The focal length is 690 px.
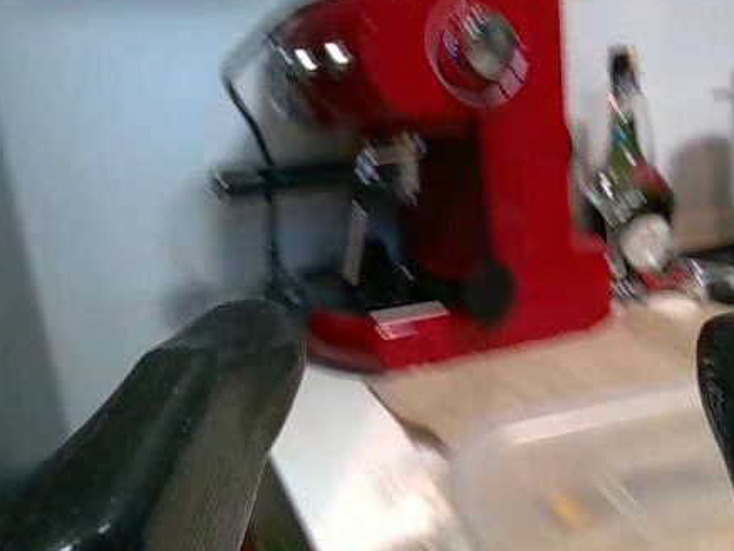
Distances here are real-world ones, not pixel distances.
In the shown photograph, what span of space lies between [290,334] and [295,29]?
49.6cm

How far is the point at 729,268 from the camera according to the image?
0.664 meters

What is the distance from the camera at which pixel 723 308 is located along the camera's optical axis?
1.899 ft

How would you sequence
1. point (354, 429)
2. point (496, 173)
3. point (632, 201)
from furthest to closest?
1. point (632, 201)
2. point (496, 173)
3. point (354, 429)

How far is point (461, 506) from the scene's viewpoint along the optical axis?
0.213 meters

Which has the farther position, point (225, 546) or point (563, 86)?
point (563, 86)

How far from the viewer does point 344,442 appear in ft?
1.381

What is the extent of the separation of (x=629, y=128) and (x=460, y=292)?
0.335m

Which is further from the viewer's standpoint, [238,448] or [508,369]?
[508,369]

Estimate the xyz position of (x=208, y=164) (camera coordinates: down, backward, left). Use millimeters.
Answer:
(-105, -668, 149)

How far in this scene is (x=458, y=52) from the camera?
0.498 meters

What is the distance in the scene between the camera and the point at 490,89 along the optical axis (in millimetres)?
512

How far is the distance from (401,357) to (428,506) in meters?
0.196

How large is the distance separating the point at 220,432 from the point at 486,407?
0.383m

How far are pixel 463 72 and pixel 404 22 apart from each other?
0.056 m

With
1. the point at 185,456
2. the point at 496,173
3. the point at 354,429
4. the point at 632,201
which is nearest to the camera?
the point at 185,456

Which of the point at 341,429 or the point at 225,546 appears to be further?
the point at 341,429

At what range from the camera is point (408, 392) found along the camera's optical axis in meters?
0.481

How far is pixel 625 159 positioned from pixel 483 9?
0.296 metres

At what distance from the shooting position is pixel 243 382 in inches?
3.14

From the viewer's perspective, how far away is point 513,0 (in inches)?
19.93

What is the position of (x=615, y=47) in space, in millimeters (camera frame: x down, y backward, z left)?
(-276, -799, -301)

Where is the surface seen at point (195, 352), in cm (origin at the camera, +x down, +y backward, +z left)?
(0.9, -7.8, 1.9)
